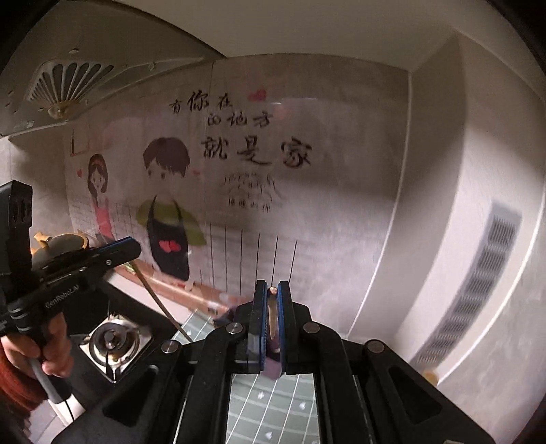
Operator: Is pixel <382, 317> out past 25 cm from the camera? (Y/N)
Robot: Y.
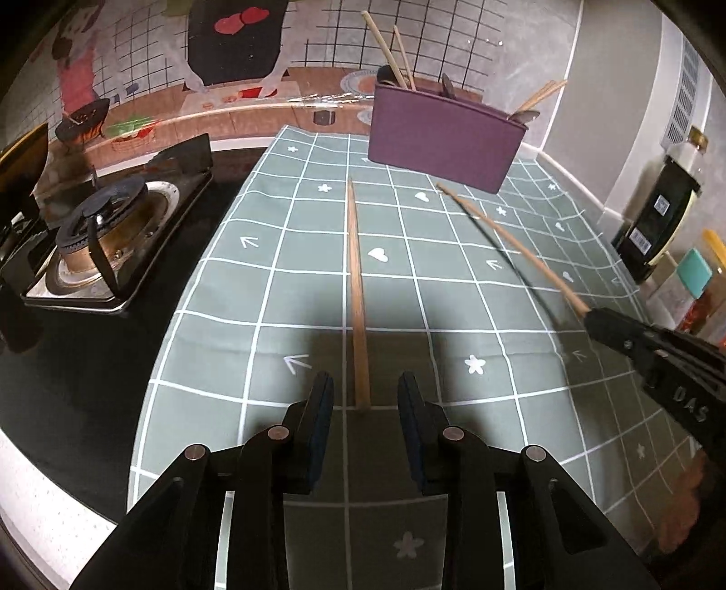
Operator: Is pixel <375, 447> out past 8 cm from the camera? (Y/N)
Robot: Y.
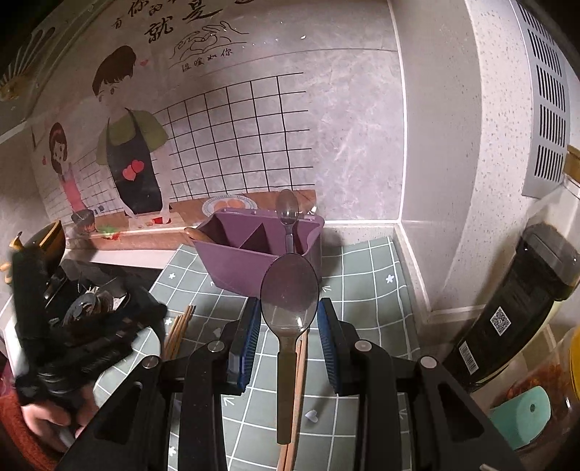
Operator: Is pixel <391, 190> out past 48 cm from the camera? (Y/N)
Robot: N.
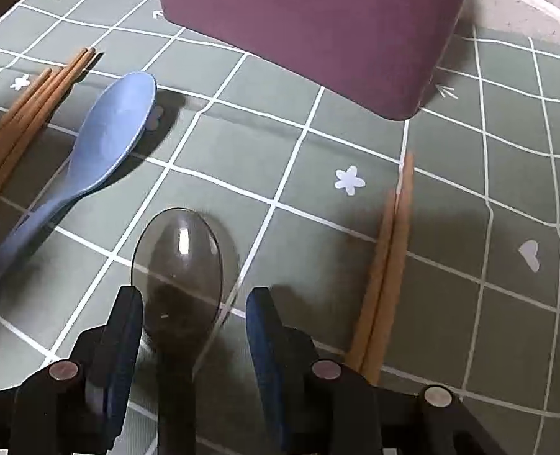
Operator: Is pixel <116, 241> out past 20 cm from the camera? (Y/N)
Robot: N.
